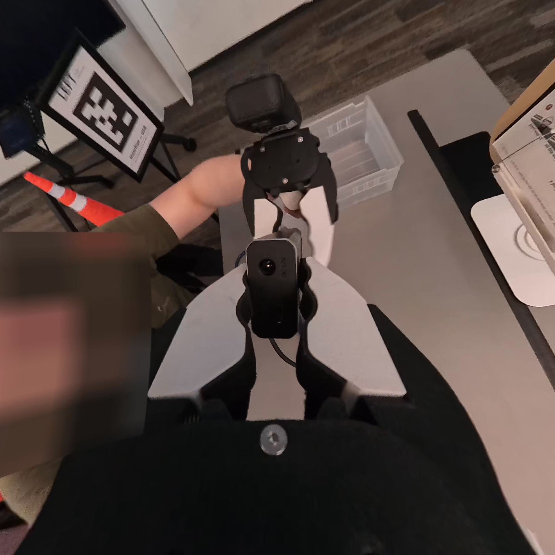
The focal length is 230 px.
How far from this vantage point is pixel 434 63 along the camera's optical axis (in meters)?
0.62

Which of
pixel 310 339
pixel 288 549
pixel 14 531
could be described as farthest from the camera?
pixel 14 531

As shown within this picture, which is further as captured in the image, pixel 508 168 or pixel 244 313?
pixel 508 168

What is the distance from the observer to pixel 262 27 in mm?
2119

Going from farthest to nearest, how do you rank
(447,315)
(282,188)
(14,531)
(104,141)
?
(14,531) → (104,141) → (447,315) → (282,188)

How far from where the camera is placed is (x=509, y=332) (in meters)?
0.41

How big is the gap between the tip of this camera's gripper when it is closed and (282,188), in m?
0.14

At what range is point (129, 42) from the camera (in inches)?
75.43

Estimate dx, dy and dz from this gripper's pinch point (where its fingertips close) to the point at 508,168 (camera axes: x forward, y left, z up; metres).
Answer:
(0.207, -0.351, 0.158)

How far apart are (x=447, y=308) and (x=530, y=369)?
146 mm

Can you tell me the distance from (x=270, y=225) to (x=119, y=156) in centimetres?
80.9

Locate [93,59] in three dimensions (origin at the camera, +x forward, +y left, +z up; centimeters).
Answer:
(65.9, 52.0, 61.5)

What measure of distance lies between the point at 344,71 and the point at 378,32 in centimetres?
36.9

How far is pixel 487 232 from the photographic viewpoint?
462 mm

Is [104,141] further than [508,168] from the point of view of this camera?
Yes

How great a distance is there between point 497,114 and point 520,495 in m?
0.73

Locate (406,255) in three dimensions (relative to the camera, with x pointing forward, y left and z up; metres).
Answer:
(0.505, -0.280, 0.049)

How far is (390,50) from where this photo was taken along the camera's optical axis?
1.62 m

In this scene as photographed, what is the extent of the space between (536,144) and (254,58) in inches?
102.72

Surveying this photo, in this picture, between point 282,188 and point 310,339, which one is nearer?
point 310,339

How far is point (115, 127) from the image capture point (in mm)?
743

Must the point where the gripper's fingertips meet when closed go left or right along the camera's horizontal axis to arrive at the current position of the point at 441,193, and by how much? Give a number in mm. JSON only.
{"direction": "right", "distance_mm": 366}

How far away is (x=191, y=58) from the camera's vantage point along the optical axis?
88.12 inches

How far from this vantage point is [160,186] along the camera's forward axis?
2.04 m

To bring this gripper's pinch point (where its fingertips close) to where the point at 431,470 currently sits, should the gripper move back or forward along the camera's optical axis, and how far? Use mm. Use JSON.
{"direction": "back", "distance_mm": 99}

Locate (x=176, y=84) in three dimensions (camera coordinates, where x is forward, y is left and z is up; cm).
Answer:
(207.5, 90.0, 171.7)

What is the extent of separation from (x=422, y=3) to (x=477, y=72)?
6.124 feet
